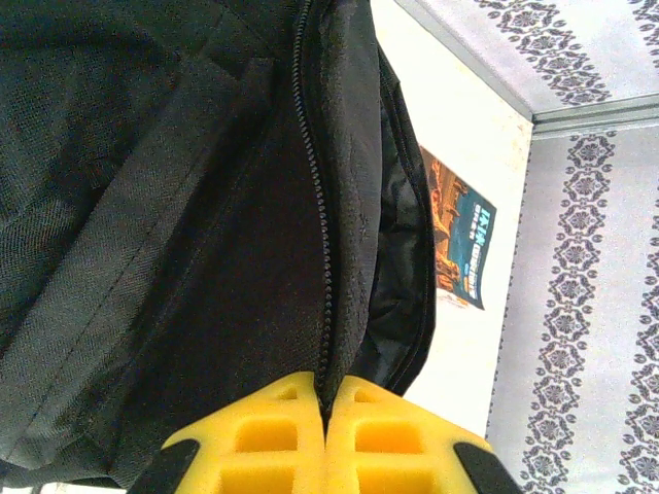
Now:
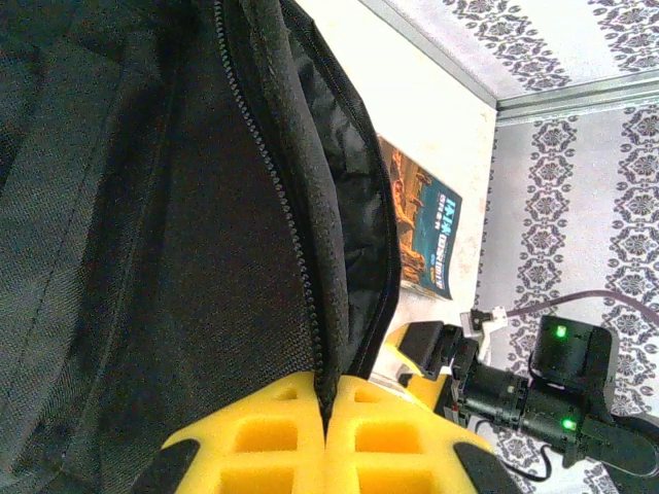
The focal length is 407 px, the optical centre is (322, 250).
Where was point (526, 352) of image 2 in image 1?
[556, 367]
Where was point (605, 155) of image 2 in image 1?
[644, 172]
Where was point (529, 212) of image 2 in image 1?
[563, 226]
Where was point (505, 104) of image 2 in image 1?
[541, 118]
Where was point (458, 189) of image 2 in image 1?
[493, 200]
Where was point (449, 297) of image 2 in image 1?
[481, 307]
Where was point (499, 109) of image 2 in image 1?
[536, 123]
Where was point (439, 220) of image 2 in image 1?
[473, 230]
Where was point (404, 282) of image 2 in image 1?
[439, 290]
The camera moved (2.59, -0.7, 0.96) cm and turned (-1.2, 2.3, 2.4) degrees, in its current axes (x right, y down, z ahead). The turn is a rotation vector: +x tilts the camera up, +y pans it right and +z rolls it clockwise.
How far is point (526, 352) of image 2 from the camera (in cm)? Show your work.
In image 1: (556, 367)
Lens distortion: small
Corrected for the turn = (556, 367) rotated by (1.2, -2.3, -2.4) degrees = (538, 346)
Shift in x = 538 - 526 = 12 px
Pixels from centre = 538 - 322 = 216 px
Depth = (focal length × move right - pixels from centre × move ahead) / shift = (407 × 2.59 - 216 × 0.96) / 12 = (1054.13 - 207.36) / 12 = 846.77 / 12 = 70.6 cm
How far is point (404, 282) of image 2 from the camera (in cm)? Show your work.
In image 1: (439, 290)
Lens distortion: small
Corrected for the turn = (439, 290) rotated by (1.2, -2.3, -2.4) degrees = (423, 277)
Shift in x = 423 - 404 = 19 px
Pixels from centre = 423 - 322 = 101 px
Depth = (focal length × move right - pixels from centre × move ahead) / shift = (407 × 2.59 - 101 × 0.96) / 19 = (1054.13 - 96.96) / 19 = 957.17 / 19 = 50.4 cm
